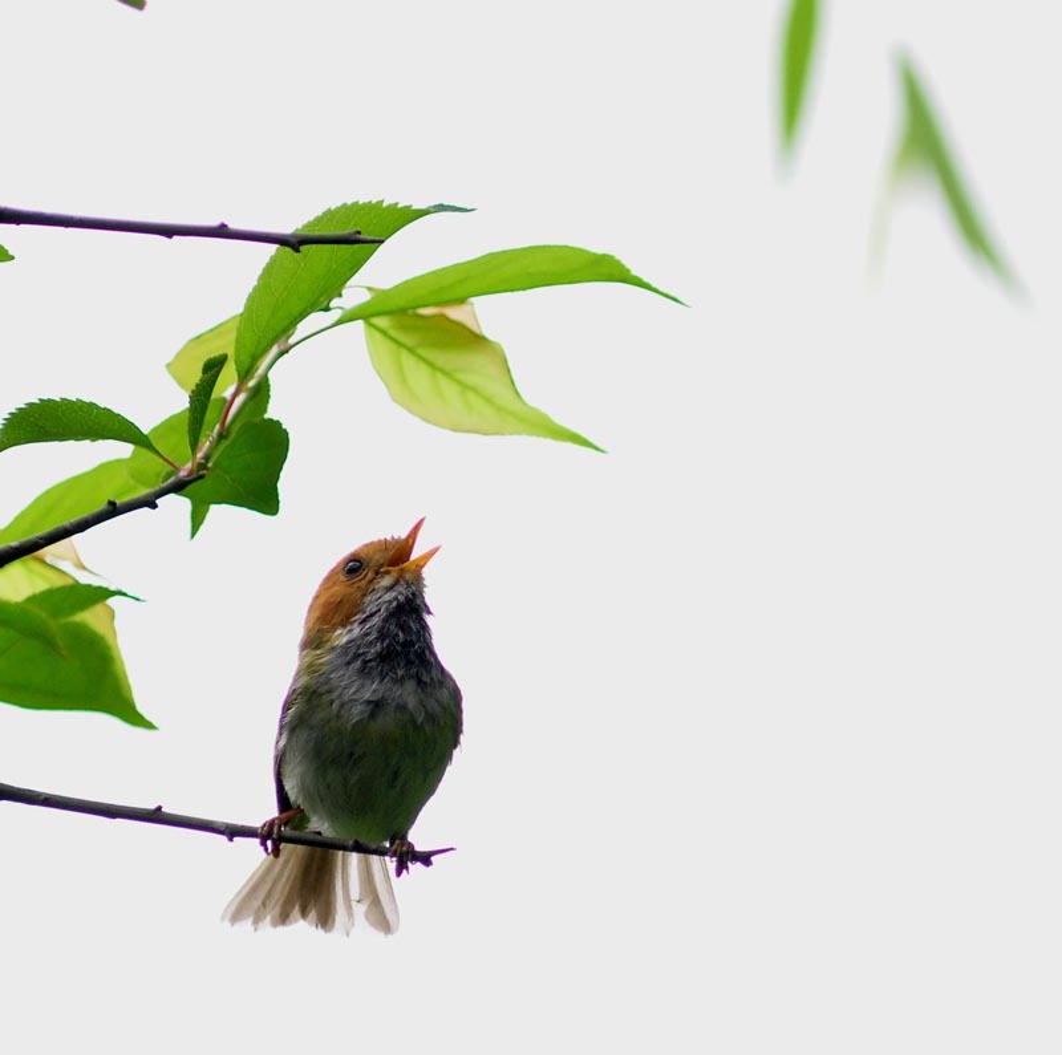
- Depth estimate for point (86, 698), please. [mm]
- About 328 millimeters.
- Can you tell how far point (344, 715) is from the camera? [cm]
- About 51.3 centimeters.
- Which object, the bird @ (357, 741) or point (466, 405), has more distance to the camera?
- The bird @ (357, 741).
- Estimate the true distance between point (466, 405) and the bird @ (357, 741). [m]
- About 0.186 meters.
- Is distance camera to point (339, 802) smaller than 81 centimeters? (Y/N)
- Y.
